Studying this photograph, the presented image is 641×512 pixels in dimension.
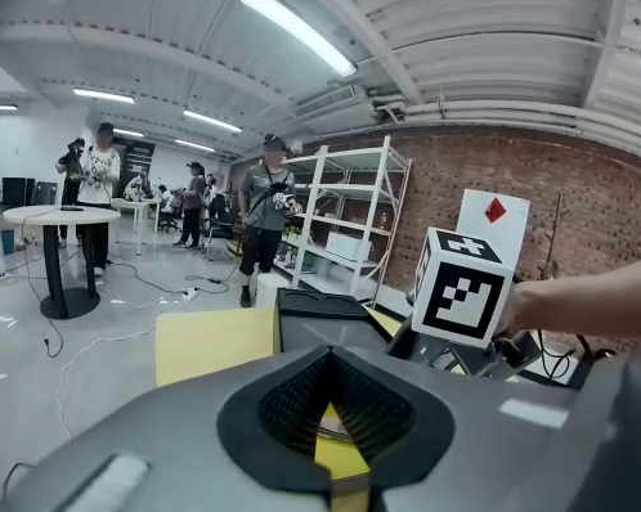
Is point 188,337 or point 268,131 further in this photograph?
point 268,131

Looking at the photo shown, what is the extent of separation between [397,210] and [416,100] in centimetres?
564.0

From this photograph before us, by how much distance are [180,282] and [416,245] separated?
11.040 metres

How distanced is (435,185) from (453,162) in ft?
4.640

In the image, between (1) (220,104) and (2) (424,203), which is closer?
(2) (424,203)

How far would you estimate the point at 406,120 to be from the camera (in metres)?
8.015

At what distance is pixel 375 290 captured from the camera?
987.0cm

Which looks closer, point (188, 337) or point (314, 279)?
point (188, 337)

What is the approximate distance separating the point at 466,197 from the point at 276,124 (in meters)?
14.485

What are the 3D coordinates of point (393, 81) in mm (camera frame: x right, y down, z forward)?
(3379, -8518, 7220)

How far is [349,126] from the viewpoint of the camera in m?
10.830

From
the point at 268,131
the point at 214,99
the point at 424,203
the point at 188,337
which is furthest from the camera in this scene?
the point at 268,131

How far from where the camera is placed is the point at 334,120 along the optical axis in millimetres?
10547

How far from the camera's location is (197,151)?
18615mm

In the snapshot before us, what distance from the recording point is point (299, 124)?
13.097 metres

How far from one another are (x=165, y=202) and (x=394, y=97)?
1893.6cm

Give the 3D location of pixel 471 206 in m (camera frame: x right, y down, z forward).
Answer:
(4.782, -1.603, 5.113)

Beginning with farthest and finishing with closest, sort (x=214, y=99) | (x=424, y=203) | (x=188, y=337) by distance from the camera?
(x=214, y=99), (x=424, y=203), (x=188, y=337)

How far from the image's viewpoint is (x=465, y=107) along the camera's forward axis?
5807 mm

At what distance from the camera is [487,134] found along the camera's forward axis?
619.2 cm

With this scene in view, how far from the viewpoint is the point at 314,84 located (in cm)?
855.9

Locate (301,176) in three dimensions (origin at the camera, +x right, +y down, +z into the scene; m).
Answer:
(-1.390, -5.743, 13.594)

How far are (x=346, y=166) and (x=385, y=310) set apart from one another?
822.5 cm
